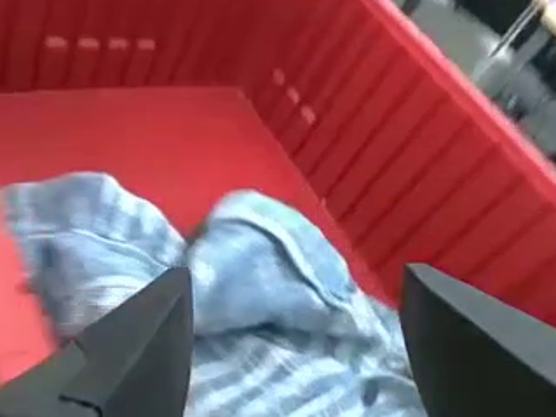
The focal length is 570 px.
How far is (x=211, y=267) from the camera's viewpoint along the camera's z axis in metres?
0.30

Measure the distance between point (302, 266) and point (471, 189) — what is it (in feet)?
0.91

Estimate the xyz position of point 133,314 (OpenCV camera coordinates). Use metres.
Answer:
(-0.021, 0.015, 0.081)

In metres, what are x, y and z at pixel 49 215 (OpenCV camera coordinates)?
(-0.132, 0.004, 0.316)

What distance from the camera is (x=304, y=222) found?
0.35 metres

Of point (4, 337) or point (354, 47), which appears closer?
point (4, 337)

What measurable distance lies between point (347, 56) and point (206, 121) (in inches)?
6.93

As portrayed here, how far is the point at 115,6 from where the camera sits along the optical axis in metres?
0.53

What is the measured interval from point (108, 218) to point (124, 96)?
13.03 inches

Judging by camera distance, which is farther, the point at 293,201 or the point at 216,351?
the point at 293,201

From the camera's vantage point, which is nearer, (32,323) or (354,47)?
(32,323)

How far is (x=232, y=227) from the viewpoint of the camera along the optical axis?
319 millimetres

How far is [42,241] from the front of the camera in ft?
0.94

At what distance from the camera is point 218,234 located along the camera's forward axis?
1.035 ft

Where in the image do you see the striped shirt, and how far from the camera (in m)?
(272,362), 0.301 m

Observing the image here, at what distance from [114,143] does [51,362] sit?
52.1 centimetres

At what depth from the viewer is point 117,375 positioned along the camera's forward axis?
0.06 metres

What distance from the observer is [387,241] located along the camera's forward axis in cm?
61.3
